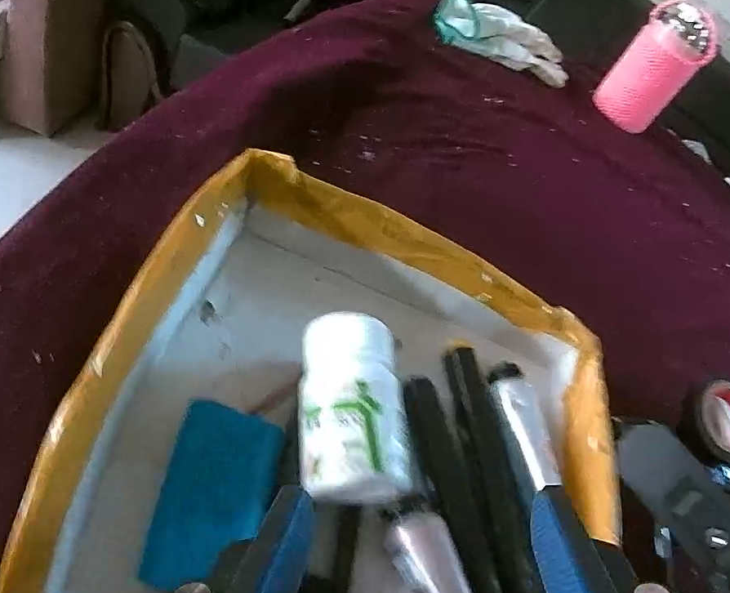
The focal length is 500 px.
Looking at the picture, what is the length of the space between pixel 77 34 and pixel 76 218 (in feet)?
3.967

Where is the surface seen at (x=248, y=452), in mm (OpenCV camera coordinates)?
(-38, 49, 153)

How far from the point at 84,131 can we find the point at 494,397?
1.447 m

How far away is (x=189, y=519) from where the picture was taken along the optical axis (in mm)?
133

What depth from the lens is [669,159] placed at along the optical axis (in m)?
0.549

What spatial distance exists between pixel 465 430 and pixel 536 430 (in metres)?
0.030

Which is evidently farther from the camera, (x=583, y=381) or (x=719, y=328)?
(x=719, y=328)

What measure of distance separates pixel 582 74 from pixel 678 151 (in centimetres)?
17.2

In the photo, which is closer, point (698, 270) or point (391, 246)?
point (391, 246)

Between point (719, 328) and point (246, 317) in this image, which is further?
point (719, 328)

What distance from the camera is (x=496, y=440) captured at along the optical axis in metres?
0.197

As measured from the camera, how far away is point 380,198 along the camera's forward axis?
0.287 metres

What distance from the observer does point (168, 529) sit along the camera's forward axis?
13.0 centimetres

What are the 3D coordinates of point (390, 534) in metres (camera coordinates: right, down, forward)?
(0.008, 0.082, 0.159)

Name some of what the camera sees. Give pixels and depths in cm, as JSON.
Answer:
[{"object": "blue case", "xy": [215, 498], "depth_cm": 14.0}, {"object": "white pill bottle", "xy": [350, 425], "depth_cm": 14.6}, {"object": "silver tube", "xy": [522, 425], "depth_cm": 19.4}, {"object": "yellow-taped cardboard box", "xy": [113, 376], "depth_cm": 13.5}]

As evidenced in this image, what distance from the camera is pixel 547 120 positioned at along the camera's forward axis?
0.445 metres

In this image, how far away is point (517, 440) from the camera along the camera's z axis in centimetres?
19.1

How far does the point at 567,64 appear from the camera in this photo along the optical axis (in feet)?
1.932
